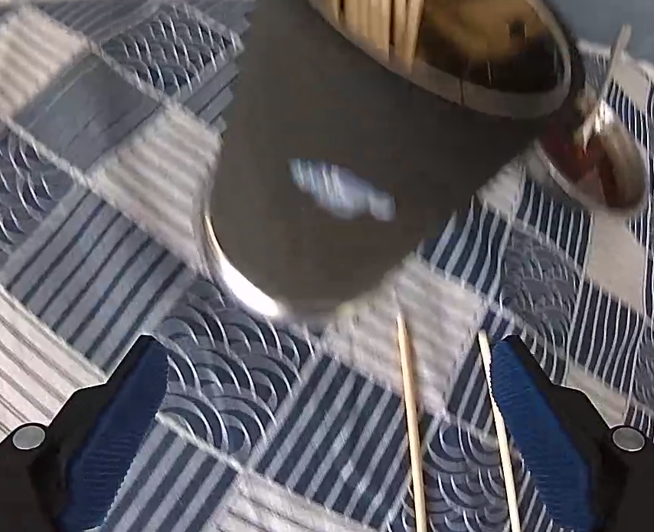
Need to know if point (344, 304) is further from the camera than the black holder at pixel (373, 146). yes
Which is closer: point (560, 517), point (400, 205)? point (560, 517)
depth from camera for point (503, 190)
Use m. 0.316 m
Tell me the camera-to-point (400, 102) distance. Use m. 0.103 m
